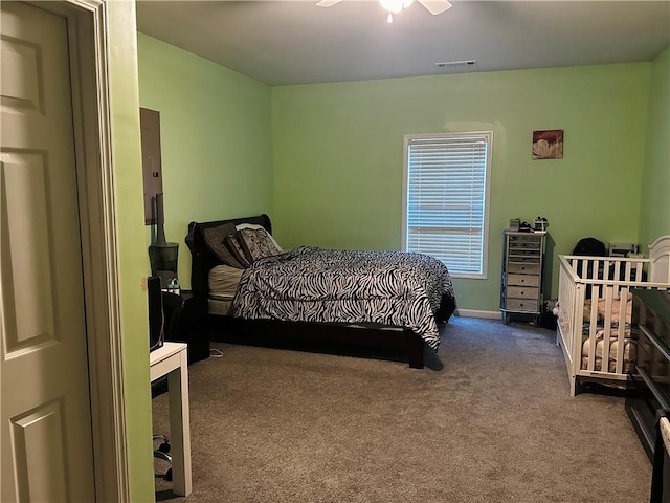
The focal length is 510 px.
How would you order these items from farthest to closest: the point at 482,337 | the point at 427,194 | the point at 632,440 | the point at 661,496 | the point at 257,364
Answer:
1. the point at 427,194
2. the point at 482,337
3. the point at 257,364
4. the point at 632,440
5. the point at 661,496

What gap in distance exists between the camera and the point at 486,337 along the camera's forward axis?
4.68 meters

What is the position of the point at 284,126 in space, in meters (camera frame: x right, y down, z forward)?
(-0.59, -1.45, 5.91)

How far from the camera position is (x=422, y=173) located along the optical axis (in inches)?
217

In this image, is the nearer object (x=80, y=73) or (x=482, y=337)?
(x=80, y=73)

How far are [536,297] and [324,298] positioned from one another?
225cm

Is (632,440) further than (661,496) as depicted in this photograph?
Yes

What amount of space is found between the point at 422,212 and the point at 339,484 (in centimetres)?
368

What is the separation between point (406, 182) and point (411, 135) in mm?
502

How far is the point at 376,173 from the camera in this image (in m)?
5.65

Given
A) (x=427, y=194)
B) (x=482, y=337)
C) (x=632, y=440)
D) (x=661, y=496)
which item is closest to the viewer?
(x=661, y=496)

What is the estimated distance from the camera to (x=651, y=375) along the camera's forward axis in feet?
8.48

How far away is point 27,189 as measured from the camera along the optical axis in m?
1.38

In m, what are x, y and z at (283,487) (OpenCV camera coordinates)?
(-0.24, 1.09, 2.36)

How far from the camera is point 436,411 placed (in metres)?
3.14

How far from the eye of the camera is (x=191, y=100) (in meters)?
4.48

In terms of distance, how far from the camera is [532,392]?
3422mm

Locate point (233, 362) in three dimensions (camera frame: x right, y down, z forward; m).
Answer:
(-0.79, 0.87, 4.01)

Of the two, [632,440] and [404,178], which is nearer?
[632,440]

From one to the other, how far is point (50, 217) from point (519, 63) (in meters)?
4.46

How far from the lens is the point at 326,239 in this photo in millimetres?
5953

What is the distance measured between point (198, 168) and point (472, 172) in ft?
9.11

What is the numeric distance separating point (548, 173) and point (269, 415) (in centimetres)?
370
